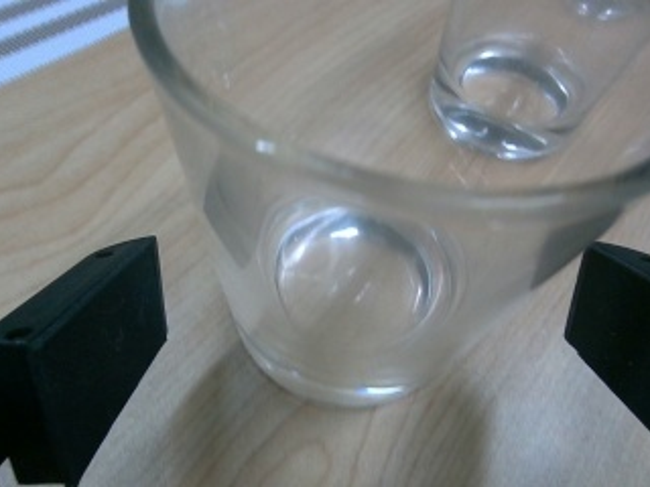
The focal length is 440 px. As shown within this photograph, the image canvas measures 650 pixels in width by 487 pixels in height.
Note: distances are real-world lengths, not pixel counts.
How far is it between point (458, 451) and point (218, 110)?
134 millimetres

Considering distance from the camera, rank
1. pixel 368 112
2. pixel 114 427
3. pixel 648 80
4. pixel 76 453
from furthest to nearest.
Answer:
pixel 648 80
pixel 368 112
pixel 114 427
pixel 76 453

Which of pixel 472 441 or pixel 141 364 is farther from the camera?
pixel 472 441

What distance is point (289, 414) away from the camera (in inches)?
4.28

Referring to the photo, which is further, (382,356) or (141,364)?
(382,356)

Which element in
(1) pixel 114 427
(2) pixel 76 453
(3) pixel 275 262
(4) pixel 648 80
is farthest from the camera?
(4) pixel 648 80

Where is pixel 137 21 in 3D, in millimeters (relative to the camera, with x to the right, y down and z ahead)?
(-84, -99, 195)

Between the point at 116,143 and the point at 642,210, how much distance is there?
7.38 inches

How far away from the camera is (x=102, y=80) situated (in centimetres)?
17.1

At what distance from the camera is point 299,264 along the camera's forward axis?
0.13 meters

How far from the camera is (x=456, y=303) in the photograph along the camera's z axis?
0.13 m

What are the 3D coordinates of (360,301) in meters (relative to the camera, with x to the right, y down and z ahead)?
(0.010, 0.016, 0.124)

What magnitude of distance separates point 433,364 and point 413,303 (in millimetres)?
17

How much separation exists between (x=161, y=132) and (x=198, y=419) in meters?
0.10

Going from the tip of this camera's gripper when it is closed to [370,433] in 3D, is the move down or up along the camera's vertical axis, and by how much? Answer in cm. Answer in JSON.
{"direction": "down", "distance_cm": 3.9}

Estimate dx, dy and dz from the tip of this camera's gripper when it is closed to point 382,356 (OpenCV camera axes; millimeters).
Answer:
(5, 22, 1)

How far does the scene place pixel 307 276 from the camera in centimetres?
12.7

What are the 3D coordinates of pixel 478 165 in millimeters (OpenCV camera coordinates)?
(56, -29, 160)

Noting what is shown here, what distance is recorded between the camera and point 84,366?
67mm

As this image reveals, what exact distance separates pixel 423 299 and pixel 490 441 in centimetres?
4.0

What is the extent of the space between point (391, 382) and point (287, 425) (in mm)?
28

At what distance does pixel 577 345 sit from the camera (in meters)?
0.09

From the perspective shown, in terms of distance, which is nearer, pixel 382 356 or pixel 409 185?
pixel 382 356

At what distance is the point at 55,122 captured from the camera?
157mm

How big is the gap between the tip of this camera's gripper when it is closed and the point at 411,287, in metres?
0.02

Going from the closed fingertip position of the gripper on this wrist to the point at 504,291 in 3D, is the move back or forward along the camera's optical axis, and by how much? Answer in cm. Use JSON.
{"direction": "forward", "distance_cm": 1.8}

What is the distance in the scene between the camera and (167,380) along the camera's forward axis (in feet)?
0.36
